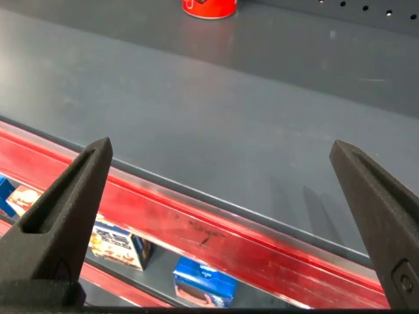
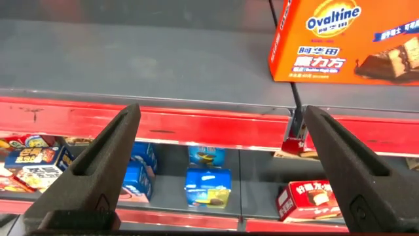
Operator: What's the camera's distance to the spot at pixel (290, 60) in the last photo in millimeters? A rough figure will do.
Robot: 201 millimeters.
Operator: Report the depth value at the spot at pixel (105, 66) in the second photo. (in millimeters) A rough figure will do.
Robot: 252 millimeters.
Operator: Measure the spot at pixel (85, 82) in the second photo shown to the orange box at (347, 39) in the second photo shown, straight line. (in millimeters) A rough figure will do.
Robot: 263 millimeters.
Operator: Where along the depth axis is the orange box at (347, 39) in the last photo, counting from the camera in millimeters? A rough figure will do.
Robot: 183 millimeters.
